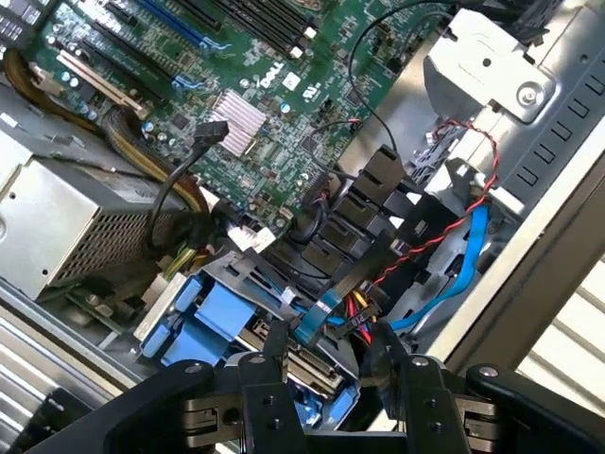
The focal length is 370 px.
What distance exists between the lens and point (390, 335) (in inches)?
5.42

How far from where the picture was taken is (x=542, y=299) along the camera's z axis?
19.0 cm

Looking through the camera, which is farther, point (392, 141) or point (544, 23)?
point (392, 141)

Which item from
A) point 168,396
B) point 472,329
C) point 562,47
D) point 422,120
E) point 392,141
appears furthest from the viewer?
point 422,120

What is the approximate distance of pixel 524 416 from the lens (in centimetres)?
9.0

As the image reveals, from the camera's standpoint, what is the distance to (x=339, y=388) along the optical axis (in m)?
0.21

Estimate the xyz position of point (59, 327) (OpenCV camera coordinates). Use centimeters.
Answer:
(-12.9, 5.1, 19.5)

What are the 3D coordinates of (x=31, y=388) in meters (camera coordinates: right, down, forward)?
(-0.276, 0.160, 0.375)

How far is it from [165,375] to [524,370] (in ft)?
1.29

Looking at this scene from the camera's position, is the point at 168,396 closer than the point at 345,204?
Yes

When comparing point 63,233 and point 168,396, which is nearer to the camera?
point 168,396

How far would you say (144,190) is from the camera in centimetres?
28.9

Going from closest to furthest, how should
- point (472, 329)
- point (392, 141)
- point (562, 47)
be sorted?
1. point (472, 329)
2. point (562, 47)
3. point (392, 141)

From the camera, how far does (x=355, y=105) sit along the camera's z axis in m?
0.34

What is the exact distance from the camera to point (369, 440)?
0.257 feet

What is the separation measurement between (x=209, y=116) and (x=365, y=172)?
15.7 centimetres

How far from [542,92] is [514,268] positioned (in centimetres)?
14.2

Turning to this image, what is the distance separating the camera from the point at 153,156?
10.24 inches

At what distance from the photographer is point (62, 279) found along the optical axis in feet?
0.68

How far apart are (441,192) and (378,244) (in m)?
0.10

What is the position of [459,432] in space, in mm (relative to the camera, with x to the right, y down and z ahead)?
(32, 41, 74)

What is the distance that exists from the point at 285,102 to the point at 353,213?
137 mm

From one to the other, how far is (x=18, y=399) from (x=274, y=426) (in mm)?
431
